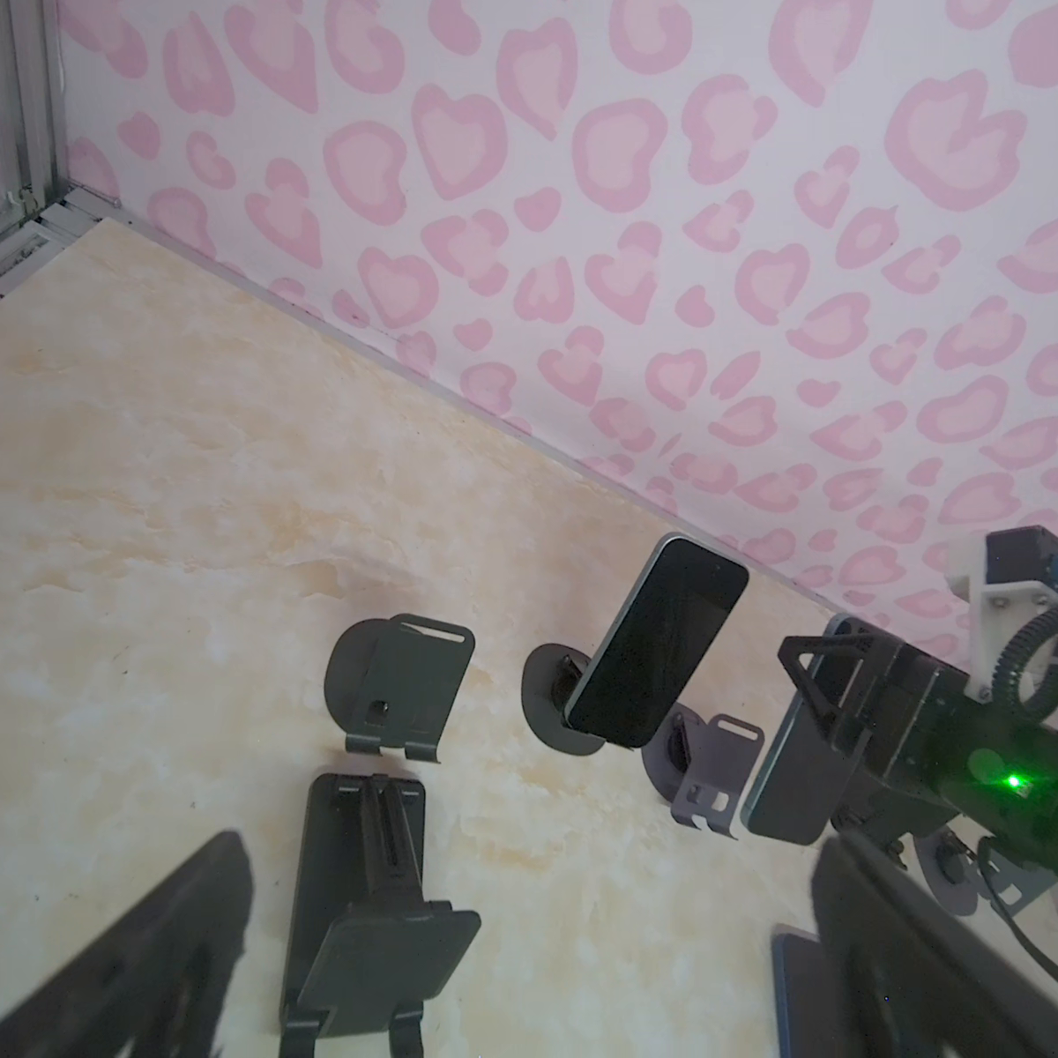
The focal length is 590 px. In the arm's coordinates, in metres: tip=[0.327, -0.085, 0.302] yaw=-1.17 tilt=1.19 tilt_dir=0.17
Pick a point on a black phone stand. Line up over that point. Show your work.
Black phone stand: pixel (380, 942)
Where the gripper would land: (235, 976)
Error right in the image ≈ 0.045 m
Error up in the image ≈ 0.009 m
Image right, in the arm's axes = (cos(yaw), sin(yaw)) = (cos(-1.17), sin(-1.17)) = (0.390, -0.921)
Image up, in the arm's axes = (-sin(yaw), cos(yaw)) = (0.921, 0.390)
Move = error right · image right + error up · image up = 0.045 · (0.390, -0.921) + 0.009 · (0.921, 0.390) = (0.026, -0.038) m
Target = tip + move = (0.327, -0.085) + (0.026, -0.038) = (0.353, -0.123) m
Distance to move = √(0.026² + (-0.038)²) = 0.046 m
Lined up before moving (within 0.02 m)? 0.046 ≥ 0.02, so no
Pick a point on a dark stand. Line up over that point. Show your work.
Dark stand: pixel (398, 663)
Where the gripper would land: (235, 976)
Error right in the image ≈ 0.040 m
Error up in the image ≈ 0.141 m
Image right, in the arm's axes = (cos(yaw), sin(yaw)) = (cos(-1.17), sin(-1.17)) = (0.390, -0.921)
Image up, in the arm's axes = (-sin(yaw), cos(yaw)) = (0.921, 0.390)
Move = error right · image right + error up · image up = 0.040 · (0.390, -0.921) + 0.141 · (0.921, 0.390) = (0.145, 0.018) m
Target = tip + move = (0.327, -0.085) + (0.145, 0.018) = (0.472, -0.067) m
Distance to move = √(0.145² + 0.018²) = 0.146 m
Lined up before moving (within 0.02 m)? 0.146 ≥ 0.02, so no
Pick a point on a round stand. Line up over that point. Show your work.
Round stand: pixel (545, 689)
Where the gripper would land: (235, 976)
Error right in the image ≈ 0.177 m
Error up in the image ≈ 0.176 m
Image right, in the arm's axes = (cos(yaw), sin(yaw)) = (cos(-1.17), sin(-1.17)) = (0.390, -0.921)
Image up, in the arm's axes = (-sin(yaw), cos(yaw)) = (0.921, 0.390)
Move = error right · image right + error up · image up = 0.177 · (0.390, -0.921) + 0.176 · (0.921, 0.390) = (0.231, -0.094) m
Target = tip + move = (0.327, -0.085) + (0.231, -0.094) = (0.558, -0.179) m
Distance to move = √(0.231² + (-0.094)²) = 0.249 m
Lined up before moving (within 0.02 m)? 0.249 ≥ 0.02, so no
